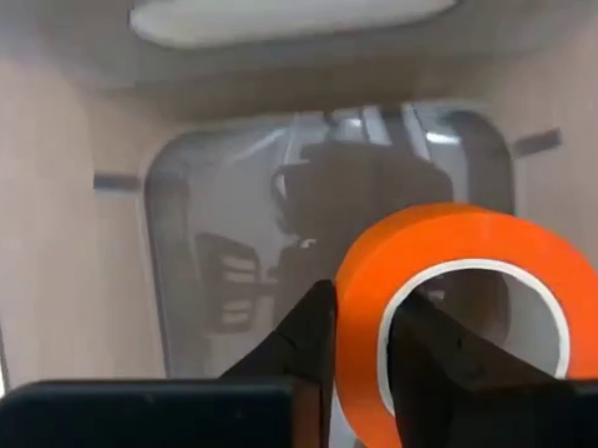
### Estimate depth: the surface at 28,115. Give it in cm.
13.7 cm from the camera.

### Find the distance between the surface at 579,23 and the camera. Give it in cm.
I'd estimate 11.9 cm.

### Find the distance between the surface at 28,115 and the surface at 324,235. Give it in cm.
Around 10.7 cm, point to point.

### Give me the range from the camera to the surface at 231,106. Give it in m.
0.129 m from the camera.

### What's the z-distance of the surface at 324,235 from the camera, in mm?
It's roughly 131 mm from the lens.

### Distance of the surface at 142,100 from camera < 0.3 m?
Yes

